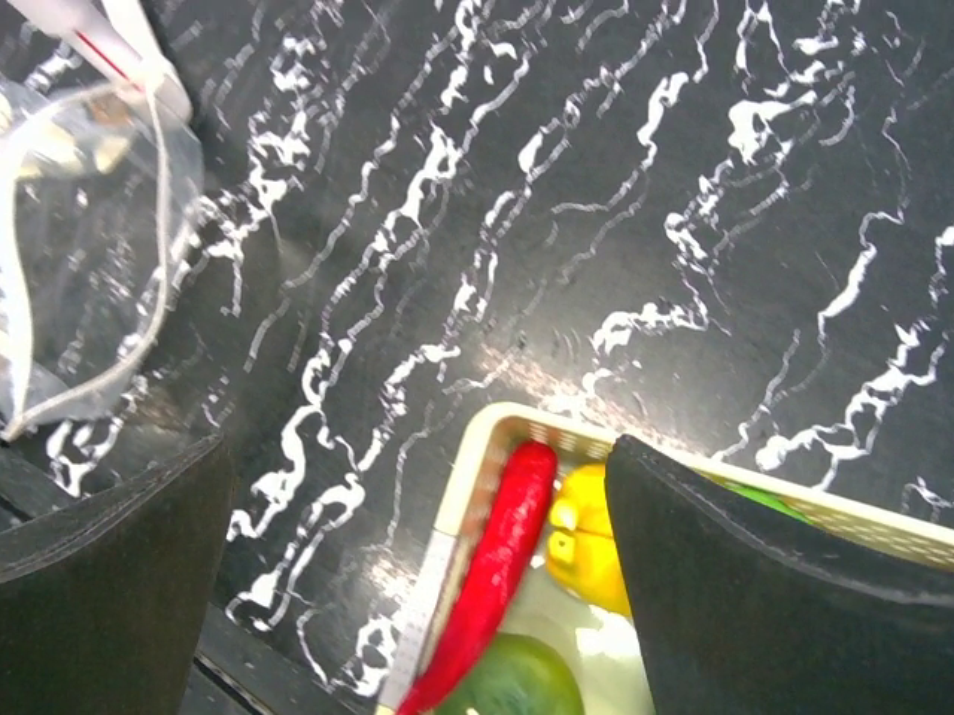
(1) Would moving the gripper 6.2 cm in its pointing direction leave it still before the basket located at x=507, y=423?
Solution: Yes.
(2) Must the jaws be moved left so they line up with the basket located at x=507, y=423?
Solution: No.
